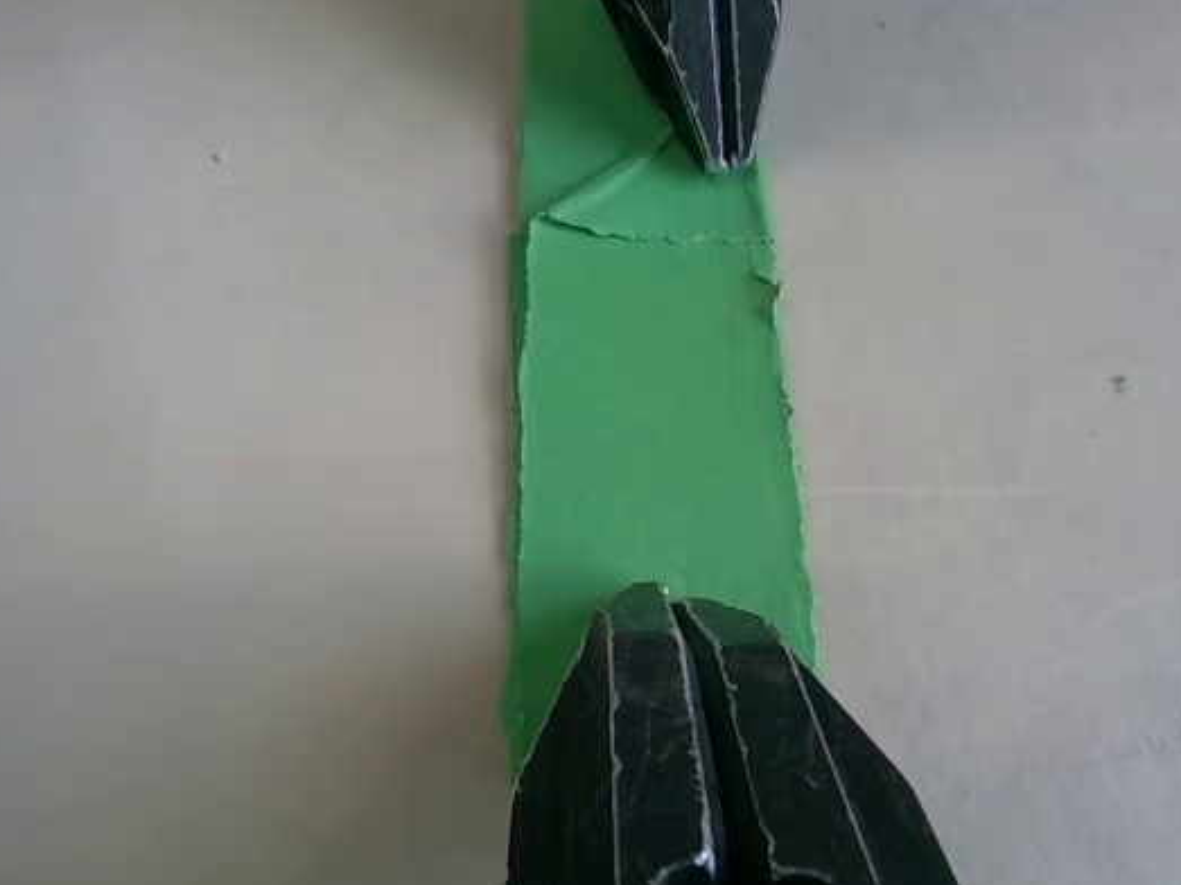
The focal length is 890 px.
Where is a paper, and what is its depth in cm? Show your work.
Location: (655, 450)
Edge pixels: (516, 372), (782, 378)
Span in the image = √((782 - 516)² + (378 - 372)²) = 266 px
True span ≈ 3.6 cm
Distance = focal length · true span / span in the image = 890 · 3.6 / 266 = 12.0 cm
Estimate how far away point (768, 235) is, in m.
0.129
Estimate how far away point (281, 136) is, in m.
0.128
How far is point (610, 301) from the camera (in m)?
0.122
